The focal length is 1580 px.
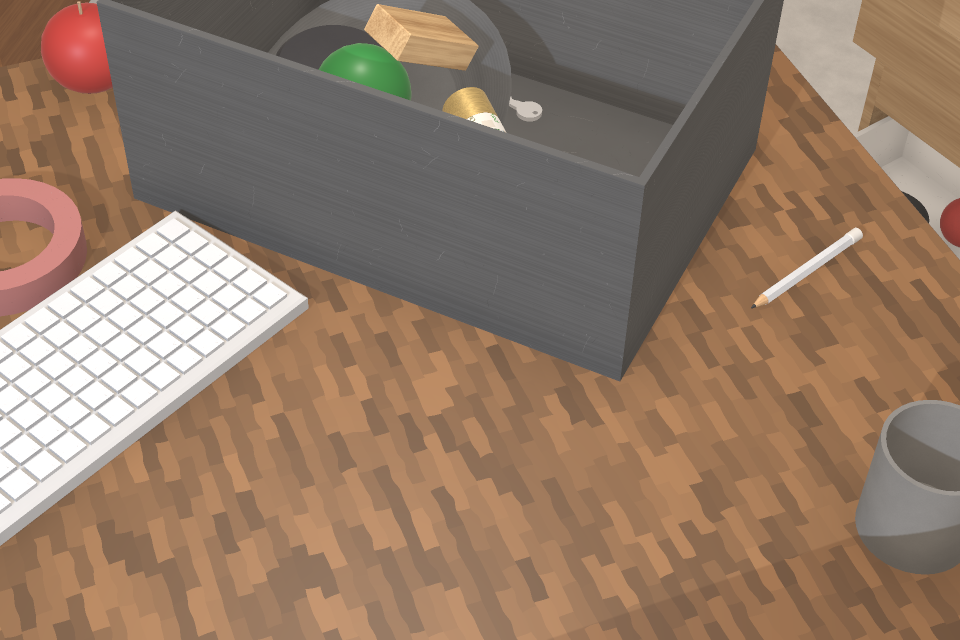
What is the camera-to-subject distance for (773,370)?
3.389 ft

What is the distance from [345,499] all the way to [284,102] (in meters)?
0.252

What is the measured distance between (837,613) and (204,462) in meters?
0.389

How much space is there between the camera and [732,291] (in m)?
1.082

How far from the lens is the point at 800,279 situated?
3.556 feet

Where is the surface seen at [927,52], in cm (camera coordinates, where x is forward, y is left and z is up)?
(199.7, -56.6, 33.9)

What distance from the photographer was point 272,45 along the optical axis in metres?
1.235

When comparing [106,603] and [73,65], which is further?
[73,65]

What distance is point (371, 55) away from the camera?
1.044 m

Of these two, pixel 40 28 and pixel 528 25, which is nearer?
pixel 528 25

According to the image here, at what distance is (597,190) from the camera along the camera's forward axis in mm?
920

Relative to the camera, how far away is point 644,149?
117.8 centimetres

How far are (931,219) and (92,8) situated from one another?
56.65 inches

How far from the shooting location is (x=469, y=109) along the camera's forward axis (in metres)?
1.073

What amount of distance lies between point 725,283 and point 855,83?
176.2 centimetres

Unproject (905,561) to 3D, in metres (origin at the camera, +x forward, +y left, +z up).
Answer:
(0.920, -0.248, -0.141)

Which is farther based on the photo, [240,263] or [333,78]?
[240,263]
